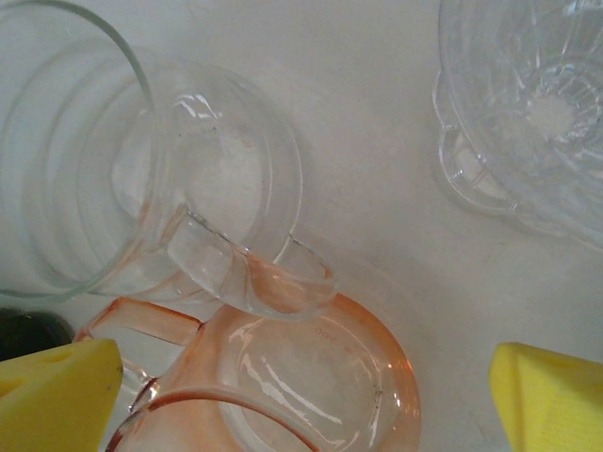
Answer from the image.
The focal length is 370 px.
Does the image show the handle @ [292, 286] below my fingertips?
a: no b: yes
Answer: a
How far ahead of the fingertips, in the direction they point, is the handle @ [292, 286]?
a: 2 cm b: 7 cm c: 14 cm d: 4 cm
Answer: b
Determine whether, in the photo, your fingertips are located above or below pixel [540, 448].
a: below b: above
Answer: b
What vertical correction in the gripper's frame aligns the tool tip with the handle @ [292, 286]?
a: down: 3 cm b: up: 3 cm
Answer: a
